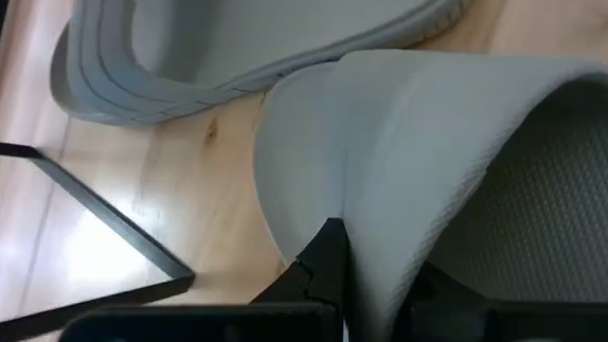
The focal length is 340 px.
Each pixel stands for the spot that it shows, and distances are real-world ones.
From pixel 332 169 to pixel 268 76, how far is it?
0.161 feet

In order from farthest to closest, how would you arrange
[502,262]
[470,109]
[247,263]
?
[247,263] > [502,262] > [470,109]

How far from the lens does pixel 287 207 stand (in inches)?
5.38

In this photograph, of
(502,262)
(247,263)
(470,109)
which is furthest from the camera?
(247,263)

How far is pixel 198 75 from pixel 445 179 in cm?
13.2

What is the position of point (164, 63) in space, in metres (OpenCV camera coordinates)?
(-0.071, -0.055, 0.178)

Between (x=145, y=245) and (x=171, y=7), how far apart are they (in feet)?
0.392

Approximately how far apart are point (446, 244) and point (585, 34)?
7.4 cm

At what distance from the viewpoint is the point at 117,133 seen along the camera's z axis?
0.186 meters

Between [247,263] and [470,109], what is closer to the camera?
[470,109]

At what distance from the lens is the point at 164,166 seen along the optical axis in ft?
0.552

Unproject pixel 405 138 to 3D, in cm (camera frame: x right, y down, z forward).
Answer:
(2.6, -0.9, 8.9)

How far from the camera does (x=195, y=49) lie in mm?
169

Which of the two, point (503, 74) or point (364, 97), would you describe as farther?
point (364, 97)

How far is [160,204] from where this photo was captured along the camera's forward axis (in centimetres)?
16.7

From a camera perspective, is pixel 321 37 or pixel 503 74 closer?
pixel 503 74

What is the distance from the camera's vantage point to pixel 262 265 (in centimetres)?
14.0

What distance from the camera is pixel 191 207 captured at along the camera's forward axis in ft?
0.521

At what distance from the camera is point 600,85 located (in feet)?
0.260

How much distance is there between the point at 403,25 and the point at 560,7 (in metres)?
0.047

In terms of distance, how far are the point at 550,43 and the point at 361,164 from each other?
0.067 metres

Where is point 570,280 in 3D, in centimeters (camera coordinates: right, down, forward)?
(7.8, 3.2, 9.6)

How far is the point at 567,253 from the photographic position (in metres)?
0.097
